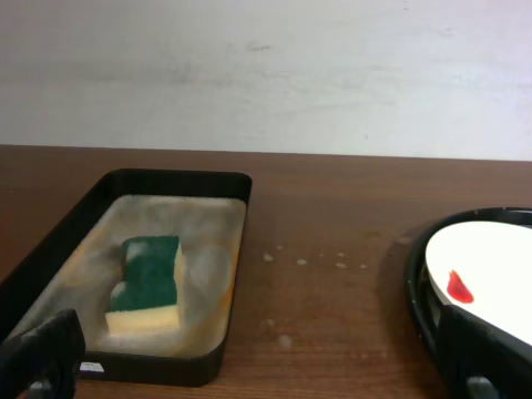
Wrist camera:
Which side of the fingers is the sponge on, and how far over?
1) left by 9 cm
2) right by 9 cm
1) left by 9 cm

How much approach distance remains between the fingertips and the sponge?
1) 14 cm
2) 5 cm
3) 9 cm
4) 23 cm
1) 14 cm

